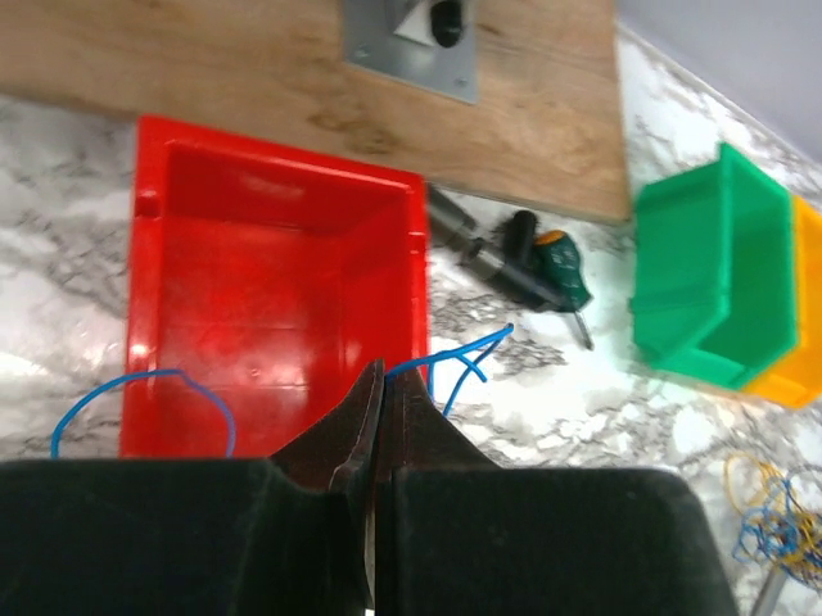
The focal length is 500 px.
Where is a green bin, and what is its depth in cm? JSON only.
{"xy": [714, 300], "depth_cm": 36.2}
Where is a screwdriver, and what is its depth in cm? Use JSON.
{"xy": [558, 263], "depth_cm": 34.9}
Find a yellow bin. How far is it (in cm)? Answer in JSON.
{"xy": [791, 381], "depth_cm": 47.4}
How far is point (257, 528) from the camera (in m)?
0.032
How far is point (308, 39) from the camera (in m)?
0.286
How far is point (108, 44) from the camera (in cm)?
23.2
